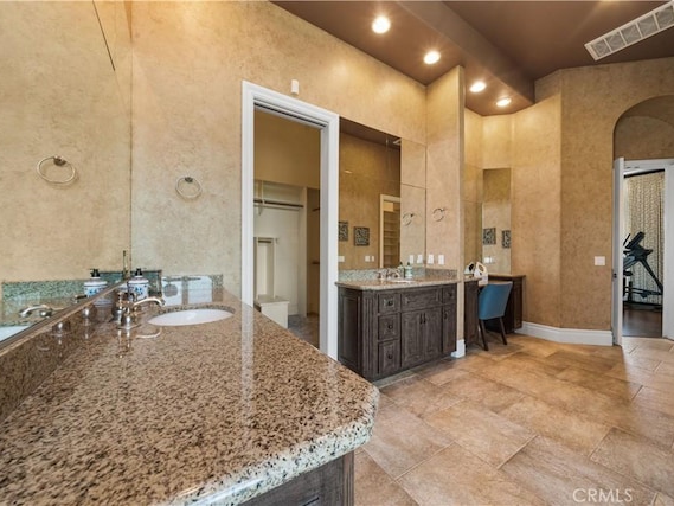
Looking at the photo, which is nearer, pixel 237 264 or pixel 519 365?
pixel 237 264

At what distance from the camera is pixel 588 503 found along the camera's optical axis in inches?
51.1

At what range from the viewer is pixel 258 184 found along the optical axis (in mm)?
4845

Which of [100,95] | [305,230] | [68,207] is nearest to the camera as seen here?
[68,207]

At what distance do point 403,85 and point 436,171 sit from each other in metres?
1.05

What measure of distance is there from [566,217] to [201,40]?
4401mm

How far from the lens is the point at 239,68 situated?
2.24 metres

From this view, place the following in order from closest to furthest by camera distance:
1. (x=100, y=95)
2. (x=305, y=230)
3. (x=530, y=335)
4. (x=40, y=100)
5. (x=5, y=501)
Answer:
(x=5, y=501) → (x=40, y=100) → (x=100, y=95) → (x=530, y=335) → (x=305, y=230)

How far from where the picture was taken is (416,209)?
11.4ft

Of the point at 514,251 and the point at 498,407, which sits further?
the point at 514,251

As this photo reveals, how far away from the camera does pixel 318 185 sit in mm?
4938

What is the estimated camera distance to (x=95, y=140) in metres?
1.34

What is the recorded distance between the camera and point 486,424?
188 centimetres

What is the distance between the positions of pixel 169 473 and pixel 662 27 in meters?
4.87

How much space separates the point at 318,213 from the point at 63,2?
13.4ft

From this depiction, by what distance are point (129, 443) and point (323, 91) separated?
9.51 feet

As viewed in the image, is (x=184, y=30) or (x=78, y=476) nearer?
(x=78, y=476)

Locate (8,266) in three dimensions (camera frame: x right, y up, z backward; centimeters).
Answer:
(-91, -4, -83)

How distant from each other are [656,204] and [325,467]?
8561 mm

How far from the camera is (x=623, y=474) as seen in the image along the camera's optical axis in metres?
1.44

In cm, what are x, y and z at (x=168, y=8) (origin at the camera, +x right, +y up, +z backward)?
(-114, 167, -200)

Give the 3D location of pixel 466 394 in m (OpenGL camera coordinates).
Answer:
(1.05, -1.14, -2.31)

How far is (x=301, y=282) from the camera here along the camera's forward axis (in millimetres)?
5423
